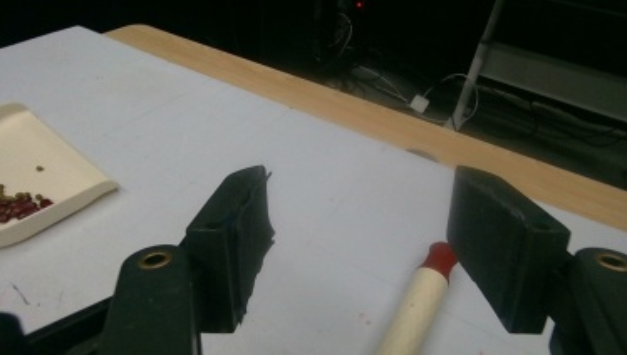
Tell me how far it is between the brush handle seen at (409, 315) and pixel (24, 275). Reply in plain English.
The brush handle seen at (409, 315) and pixel (24, 275) are 0.253m apart.
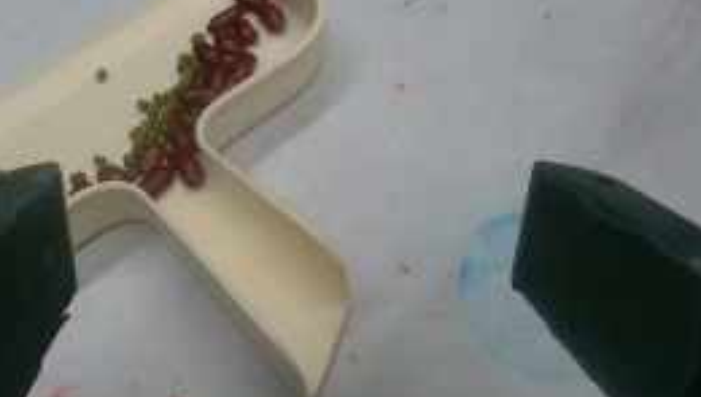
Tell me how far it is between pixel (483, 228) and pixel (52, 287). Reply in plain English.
Pixel (483, 228) and pixel (52, 287) are 0.116m apart.
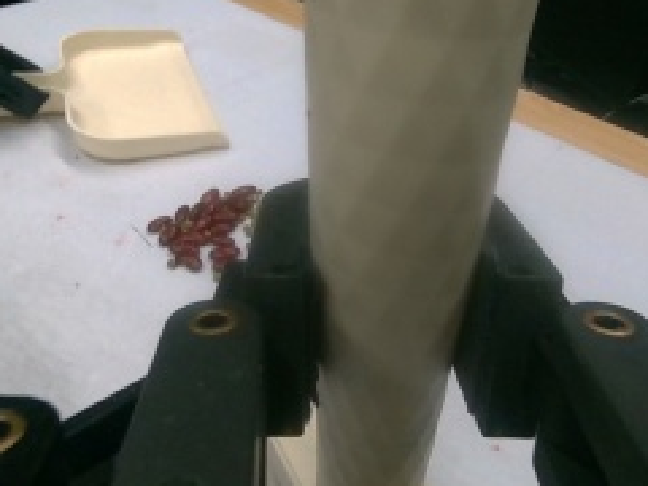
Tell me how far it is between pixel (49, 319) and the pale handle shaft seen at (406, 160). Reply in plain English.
Pixel (49, 319) and the pale handle shaft seen at (406, 160) are 0.271m apart.
